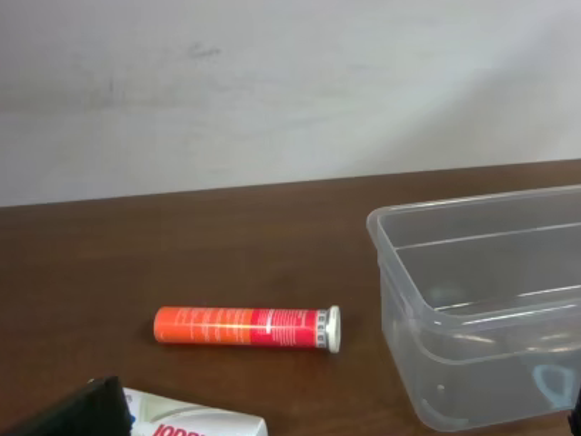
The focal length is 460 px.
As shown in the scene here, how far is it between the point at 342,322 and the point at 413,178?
0.314 metres

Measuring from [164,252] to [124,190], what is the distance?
17.4cm

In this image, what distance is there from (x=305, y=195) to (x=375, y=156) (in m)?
0.121

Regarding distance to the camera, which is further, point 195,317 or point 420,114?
point 420,114

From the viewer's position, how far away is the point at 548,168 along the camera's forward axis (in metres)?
0.629

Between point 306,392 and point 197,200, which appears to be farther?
point 197,200

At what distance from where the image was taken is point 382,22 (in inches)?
22.23

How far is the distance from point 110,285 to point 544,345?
37.4 centimetres

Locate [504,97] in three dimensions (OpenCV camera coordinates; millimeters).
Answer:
(297, -168, 612)

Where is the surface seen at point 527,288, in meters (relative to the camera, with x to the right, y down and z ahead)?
(0.205, 0.061, 0.375)

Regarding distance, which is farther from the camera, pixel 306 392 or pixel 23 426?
pixel 306 392

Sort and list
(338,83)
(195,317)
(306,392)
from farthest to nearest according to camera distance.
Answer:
1. (338,83)
2. (195,317)
3. (306,392)

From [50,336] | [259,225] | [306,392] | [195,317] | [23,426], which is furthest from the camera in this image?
[259,225]

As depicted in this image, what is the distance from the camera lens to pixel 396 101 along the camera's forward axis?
607mm

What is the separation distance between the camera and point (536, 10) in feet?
1.857

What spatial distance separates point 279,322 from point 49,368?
173 millimetres

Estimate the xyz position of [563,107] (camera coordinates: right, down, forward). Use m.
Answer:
(0.393, -0.161, 0.624)

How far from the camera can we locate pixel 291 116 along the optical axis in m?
0.606

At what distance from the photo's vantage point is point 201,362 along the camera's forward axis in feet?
1.152

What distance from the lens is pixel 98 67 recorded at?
0.569 meters

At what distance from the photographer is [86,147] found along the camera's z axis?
60.7 centimetres

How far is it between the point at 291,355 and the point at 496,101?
1.543 ft

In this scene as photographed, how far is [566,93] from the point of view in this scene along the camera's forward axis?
24.19 inches
